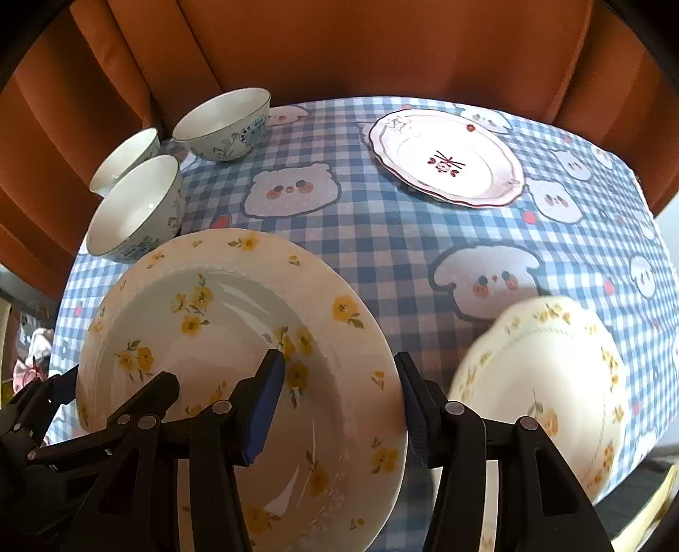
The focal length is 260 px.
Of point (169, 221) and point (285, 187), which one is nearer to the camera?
point (169, 221)

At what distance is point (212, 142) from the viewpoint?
22.0cm

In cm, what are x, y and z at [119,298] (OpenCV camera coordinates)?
(-13.4, 0.4, 12.0)

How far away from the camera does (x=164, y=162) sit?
0.200 m

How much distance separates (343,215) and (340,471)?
207 millimetres

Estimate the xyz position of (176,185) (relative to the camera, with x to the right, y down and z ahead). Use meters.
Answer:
(-0.140, -0.092, 0.183)

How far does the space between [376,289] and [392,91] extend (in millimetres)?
347

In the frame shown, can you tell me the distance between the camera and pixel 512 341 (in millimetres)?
157

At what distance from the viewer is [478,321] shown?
186 millimetres

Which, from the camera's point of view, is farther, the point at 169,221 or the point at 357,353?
the point at 169,221

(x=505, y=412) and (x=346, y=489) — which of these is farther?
(x=505, y=412)

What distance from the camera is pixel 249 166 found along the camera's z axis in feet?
0.913

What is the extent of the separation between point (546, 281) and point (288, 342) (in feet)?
0.793

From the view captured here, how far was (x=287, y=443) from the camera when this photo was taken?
103 millimetres

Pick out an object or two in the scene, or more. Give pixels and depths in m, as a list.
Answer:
- pink-rimmed plate [446, 157]: 0.256 m

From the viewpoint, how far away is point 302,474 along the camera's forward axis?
0.094 m

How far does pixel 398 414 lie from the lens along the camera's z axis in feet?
0.281

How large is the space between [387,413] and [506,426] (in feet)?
0.143
